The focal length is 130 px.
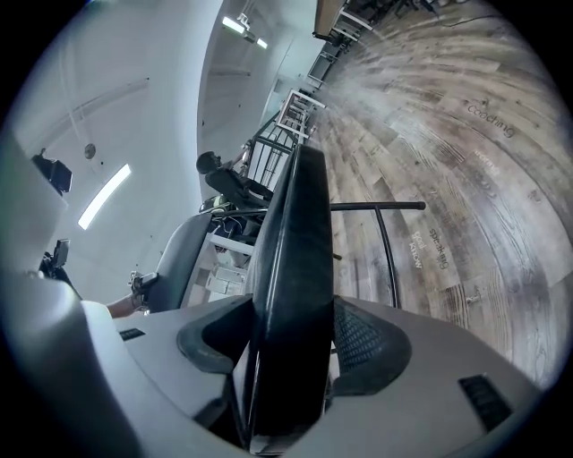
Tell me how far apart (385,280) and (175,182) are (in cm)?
485.1

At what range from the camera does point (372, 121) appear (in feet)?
2.27

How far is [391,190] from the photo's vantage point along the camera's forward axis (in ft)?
1.59

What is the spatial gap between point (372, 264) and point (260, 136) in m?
2.80

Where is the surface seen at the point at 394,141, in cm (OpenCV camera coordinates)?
(52.2, -43.7, 50.3)

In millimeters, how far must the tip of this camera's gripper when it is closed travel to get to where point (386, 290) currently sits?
481

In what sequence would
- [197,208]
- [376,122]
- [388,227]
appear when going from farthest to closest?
1. [197,208]
2. [376,122]
3. [388,227]

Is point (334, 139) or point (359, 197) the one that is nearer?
point (359, 197)

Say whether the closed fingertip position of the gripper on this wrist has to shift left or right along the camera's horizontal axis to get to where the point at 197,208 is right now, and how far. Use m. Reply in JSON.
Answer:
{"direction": "left", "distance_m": 3.192}

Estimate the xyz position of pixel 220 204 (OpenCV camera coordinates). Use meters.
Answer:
(-0.650, -0.232, 1.179)

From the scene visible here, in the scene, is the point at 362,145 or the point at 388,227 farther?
the point at 362,145

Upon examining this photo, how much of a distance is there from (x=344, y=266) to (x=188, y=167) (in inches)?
154.32

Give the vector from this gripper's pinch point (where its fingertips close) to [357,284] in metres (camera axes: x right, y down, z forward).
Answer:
(0.302, 0.186, 0.420)

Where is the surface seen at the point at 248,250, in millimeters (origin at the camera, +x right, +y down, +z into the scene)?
(-268, 142, 846)

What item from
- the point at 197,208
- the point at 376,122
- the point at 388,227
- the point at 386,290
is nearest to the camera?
the point at 386,290

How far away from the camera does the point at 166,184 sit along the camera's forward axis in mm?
3173

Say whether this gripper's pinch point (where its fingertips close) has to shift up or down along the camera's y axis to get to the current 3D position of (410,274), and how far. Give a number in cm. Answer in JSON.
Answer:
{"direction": "down", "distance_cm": 8.8}

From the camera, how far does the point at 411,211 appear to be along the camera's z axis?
0.38 meters

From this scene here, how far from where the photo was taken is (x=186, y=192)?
3.48 m

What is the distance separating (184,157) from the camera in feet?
8.24

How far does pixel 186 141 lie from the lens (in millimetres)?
2183

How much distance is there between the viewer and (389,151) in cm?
53.2

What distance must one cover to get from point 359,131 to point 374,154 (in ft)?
1.20

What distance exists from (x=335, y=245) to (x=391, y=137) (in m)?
0.68

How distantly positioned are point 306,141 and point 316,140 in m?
0.91

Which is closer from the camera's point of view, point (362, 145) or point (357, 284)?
point (357, 284)

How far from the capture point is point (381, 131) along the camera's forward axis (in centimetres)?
59.6
